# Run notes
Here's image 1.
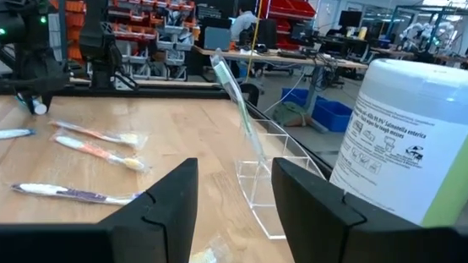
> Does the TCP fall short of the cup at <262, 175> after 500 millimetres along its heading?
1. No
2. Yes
1. No
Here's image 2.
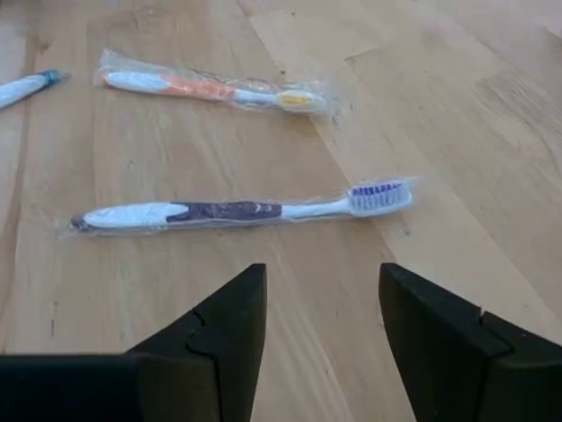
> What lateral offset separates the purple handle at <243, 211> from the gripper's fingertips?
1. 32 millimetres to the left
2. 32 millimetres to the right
1. 32 millimetres to the left
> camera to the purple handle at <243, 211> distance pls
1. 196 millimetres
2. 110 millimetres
1. 196 millimetres
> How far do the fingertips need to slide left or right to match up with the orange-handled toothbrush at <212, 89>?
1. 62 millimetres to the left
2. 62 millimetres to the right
1. 62 millimetres to the left
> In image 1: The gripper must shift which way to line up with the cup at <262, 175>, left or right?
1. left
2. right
2. right
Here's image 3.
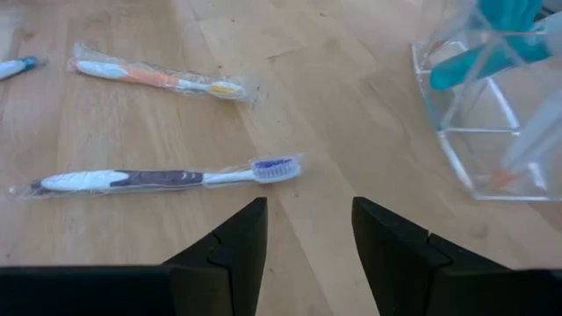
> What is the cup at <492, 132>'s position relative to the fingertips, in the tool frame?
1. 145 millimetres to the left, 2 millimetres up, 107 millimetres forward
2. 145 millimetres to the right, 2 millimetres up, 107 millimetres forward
2. 145 millimetres to the right, 2 millimetres up, 107 millimetres forward
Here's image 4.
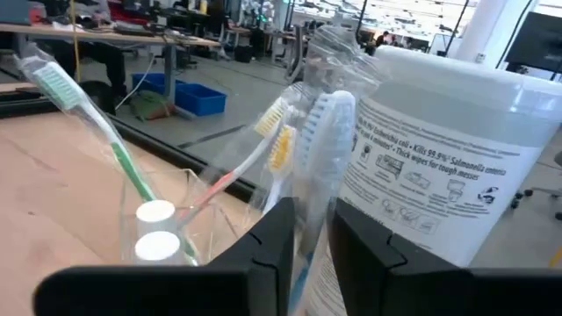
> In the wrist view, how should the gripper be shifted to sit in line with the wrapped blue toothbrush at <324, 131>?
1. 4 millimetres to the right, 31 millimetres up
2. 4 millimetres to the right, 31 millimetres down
1. 4 millimetres to the right, 31 millimetres up
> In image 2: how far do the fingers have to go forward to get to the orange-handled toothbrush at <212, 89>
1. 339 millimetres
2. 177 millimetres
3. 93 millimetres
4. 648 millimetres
2. 177 millimetres
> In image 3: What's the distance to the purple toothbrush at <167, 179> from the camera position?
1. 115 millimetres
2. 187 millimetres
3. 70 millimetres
2. 187 millimetres
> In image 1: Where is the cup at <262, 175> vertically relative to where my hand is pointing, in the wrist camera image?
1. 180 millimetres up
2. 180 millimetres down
2. 180 millimetres down
